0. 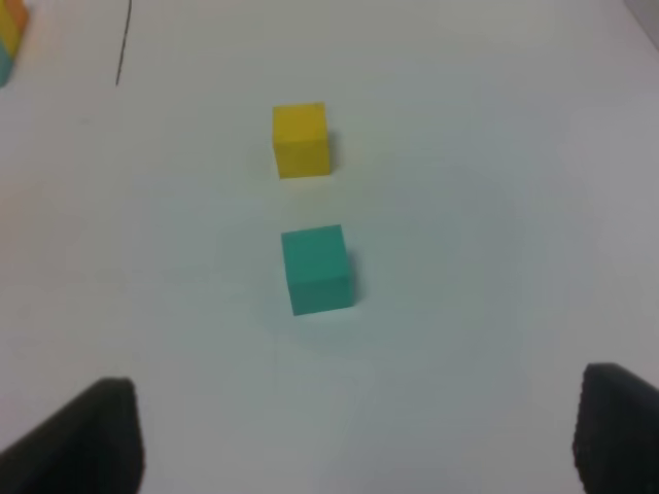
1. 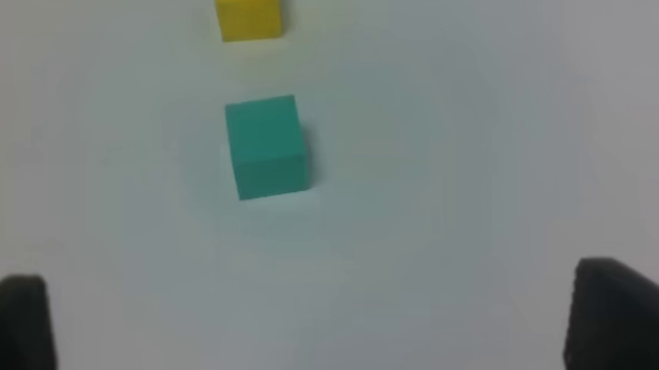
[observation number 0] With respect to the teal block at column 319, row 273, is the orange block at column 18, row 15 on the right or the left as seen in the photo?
left
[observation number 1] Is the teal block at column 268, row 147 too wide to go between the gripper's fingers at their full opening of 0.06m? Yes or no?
no
